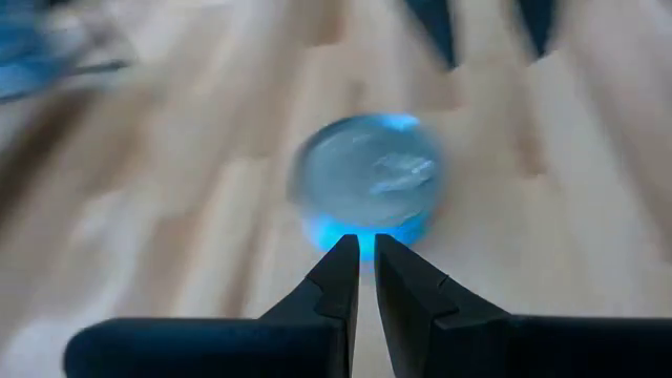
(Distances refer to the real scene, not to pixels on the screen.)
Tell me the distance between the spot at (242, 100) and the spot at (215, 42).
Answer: 116 mm
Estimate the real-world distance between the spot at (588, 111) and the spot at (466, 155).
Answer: 94 mm
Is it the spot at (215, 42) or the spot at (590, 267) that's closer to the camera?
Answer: The spot at (590, 267)
